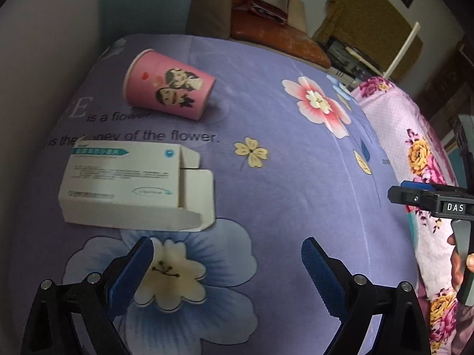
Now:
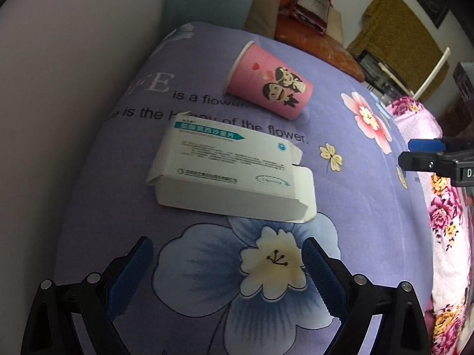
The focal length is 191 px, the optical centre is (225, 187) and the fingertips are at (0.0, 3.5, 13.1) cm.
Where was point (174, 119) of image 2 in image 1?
[73, 146]
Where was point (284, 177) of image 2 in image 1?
[166, 186]
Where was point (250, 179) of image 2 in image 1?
[127, 193]
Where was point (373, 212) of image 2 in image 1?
[313, 208]
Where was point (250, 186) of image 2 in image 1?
[126, 200]
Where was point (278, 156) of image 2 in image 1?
[163, 164]
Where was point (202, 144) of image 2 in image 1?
[90, 165]
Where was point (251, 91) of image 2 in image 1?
[147, 100]
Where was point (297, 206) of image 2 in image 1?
[183, 215]
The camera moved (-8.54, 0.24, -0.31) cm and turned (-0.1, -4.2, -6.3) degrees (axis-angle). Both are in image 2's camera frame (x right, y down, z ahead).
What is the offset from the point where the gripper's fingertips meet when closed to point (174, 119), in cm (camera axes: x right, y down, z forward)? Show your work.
Match in image 1: (73, 146)
Lens distortion: too large to triangulate
Estimated depth ≈ 14.7 cm
Right of the camera ≈ -4.2 cm
Down from the camera ≈ -5.6 cm
Offset = (right, down, depth) − fingertips = (-4.2, -5.6, 14.7) − (0.0, 3.5, 13.1) = (-4.2, -9.1, 1.6) cm
Between the fingers? no
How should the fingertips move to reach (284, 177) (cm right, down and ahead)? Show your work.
Match in image 1: (166, 186)
Lens distortion: small
With the camera's turn undone = (166, 186) rotated by (0.1, 4.2, 6.3) degrees = (181, 180)
Parallax in x = 181 − 284 = -103 px
Pixels from centre = 181 − 225 = -44 px
Depth = (focal length × move right − pixels from centre × move ahead) / parallax = (191 × (-8.54) − (-44) × (-0.31)) / (-103) = (-1631.14 − 13.64) / (-103) = -1644.78 / (-103) = 16.0 cm
Right of the camera = (x − centre x) × depth / focal length = (284 − 225) × 16.0 / 191 = 4.9 cm
Down from the camera = (y − centre y) × depth / focal length = (177 − 187) × 16.0 / 191 = -0.8 cm
Offset = (right, down, depth) − fingertips = (4.9, -0.8, 16.0) − (0.0, 3.5, 13.1) = (4.9, -4.3, 2.9) cm
Between the fingers? no
